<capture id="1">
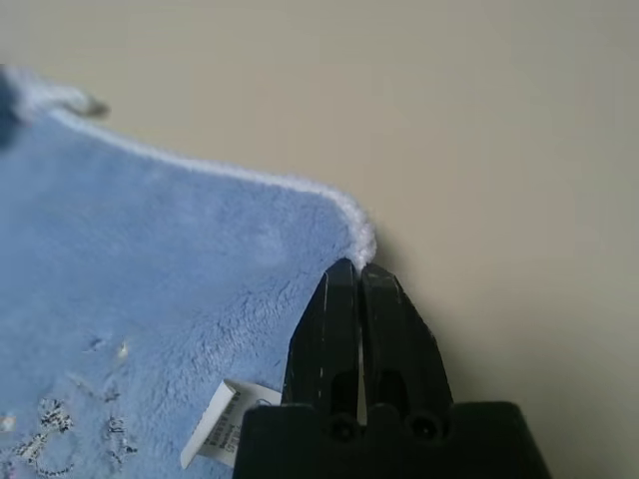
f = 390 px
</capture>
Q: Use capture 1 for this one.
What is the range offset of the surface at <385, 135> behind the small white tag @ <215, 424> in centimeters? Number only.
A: 8.7
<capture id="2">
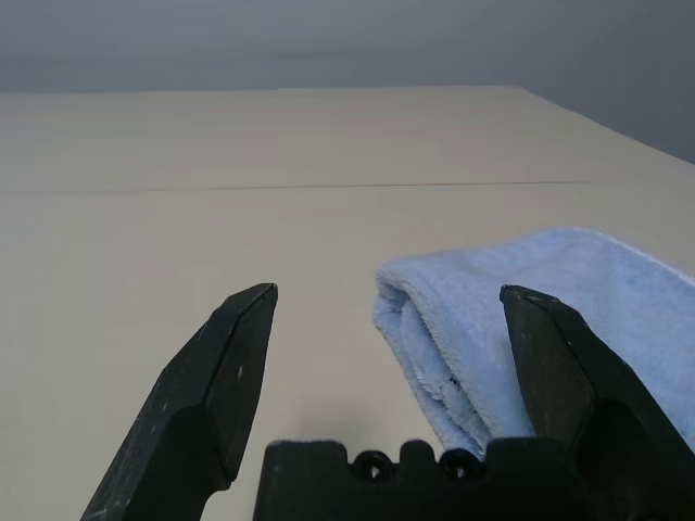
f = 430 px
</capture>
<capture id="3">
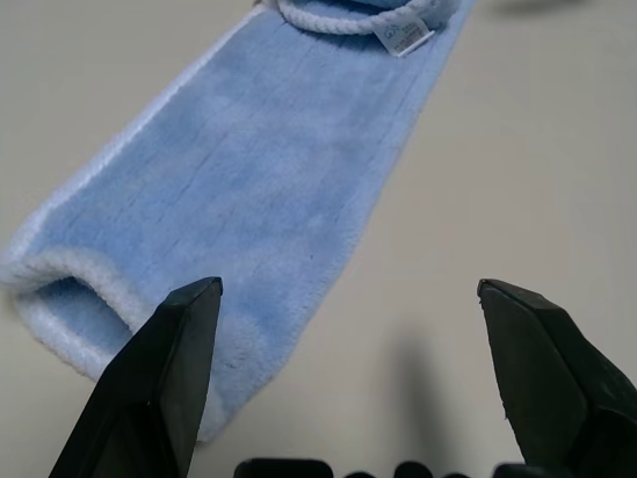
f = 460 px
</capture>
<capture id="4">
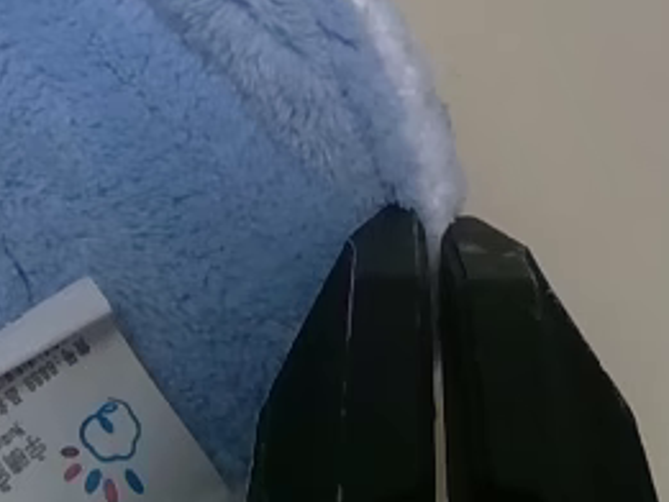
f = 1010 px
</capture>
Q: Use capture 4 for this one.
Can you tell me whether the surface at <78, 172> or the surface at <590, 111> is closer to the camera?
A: surface at <78, 172>
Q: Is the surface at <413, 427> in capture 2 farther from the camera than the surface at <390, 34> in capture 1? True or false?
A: false
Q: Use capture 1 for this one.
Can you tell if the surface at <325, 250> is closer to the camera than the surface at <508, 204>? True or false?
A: true
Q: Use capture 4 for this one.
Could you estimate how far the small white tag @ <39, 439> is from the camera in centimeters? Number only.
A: 12.5
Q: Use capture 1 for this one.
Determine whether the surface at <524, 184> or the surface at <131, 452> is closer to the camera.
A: surface at <131, 452>
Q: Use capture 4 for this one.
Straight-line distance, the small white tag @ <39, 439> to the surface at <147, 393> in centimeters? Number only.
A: 1.5
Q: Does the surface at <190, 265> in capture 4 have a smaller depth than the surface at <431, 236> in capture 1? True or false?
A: true
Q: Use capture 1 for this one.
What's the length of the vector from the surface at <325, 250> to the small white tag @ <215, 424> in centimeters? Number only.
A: 6.7
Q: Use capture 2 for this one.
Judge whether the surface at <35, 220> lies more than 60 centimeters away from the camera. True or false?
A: false
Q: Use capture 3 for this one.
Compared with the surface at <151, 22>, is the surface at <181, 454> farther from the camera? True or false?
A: false
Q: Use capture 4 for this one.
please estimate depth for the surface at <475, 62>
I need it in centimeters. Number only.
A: 18.8
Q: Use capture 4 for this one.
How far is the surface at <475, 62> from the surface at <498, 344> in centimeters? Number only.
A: 10.0
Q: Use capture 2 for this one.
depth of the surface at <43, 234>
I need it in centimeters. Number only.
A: 35.5
